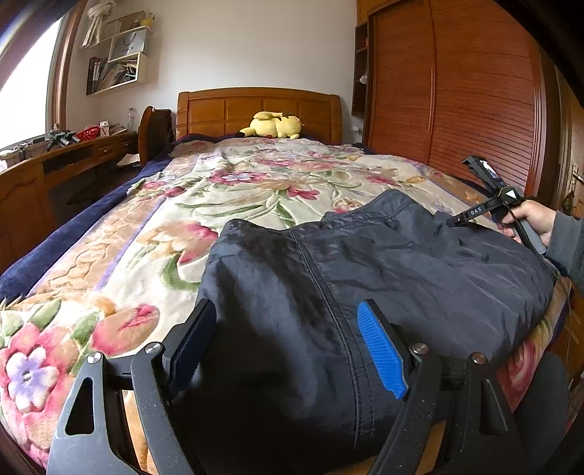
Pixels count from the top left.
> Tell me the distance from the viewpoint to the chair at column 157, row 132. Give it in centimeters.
102.7 centimeters
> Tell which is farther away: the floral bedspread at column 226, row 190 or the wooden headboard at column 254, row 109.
the wooden headboard
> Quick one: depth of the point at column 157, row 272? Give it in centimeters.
26.1 centimeters
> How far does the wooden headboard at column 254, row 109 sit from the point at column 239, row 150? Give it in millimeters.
589 millimeters
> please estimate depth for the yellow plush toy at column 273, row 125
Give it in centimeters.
144.7 centimeters
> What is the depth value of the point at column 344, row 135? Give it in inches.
74.5 inches
